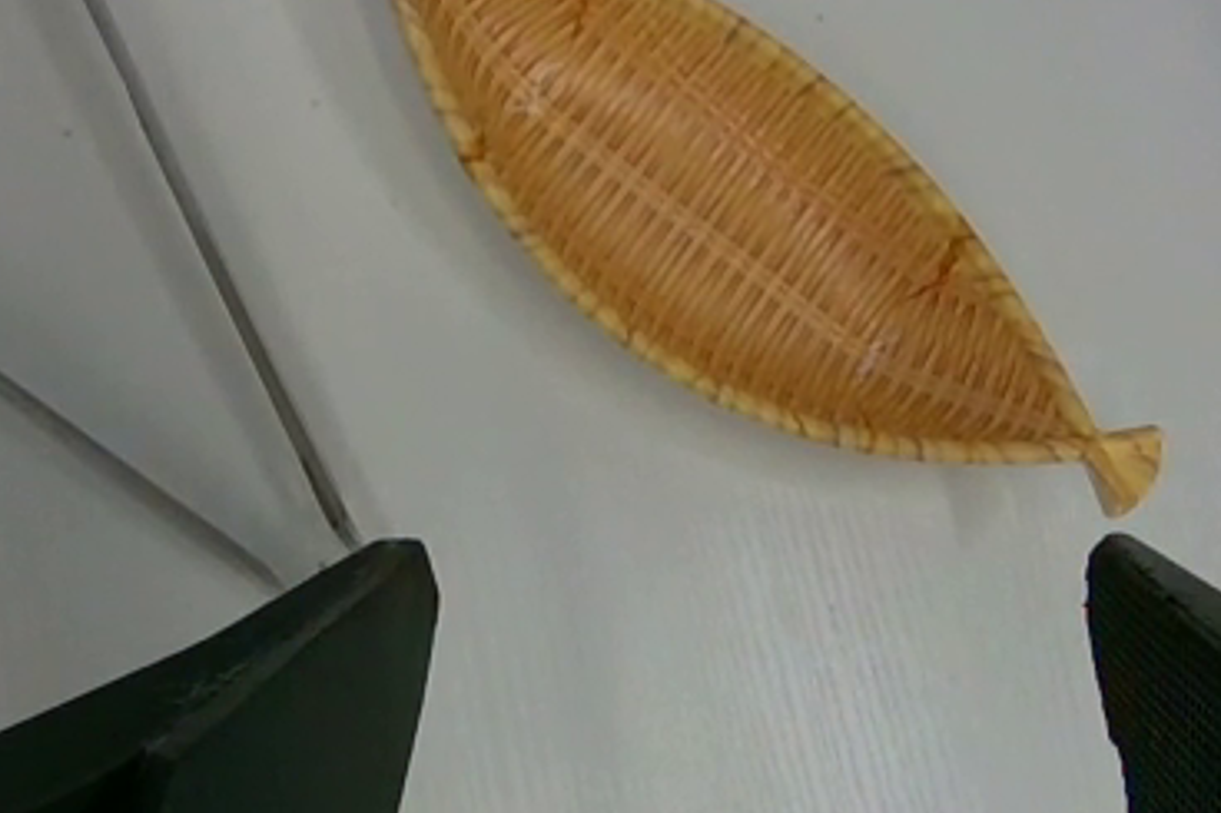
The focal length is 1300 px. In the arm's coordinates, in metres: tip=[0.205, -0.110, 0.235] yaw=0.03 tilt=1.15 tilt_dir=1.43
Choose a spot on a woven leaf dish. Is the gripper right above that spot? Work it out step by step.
Woven leaf dish: at (681, 170)
Where the gripper would land: (476, 661)
Error right in the picture ~ 0.052 m
Error up in the picture ~ 0.146 m
Picture right, in the arm's axes = (cos(yaw), sin(yaw)) = (cos(0.03), sin(0.03)) = (1.000, 0.030)
Picture up, in the arm's axes = (-sin(yaw), cos(yaw)) = (-0.030, 1.000)
Move = error right * picture right + error up * picture up = 0.052 * (1.000, 0.030) + 0.146 * (-0.030, 1.000) = (0.048, 0.148) m
New position = tip + move = (0.205, -0.110) + (0.048, 0.148) = (0.253, 0.038) m
Length of the move = sqrt(0.048**2 + 0.148**2) = 0.156 m
Lined up (within 0.02 m)? 0.156 >= 0.02, so no
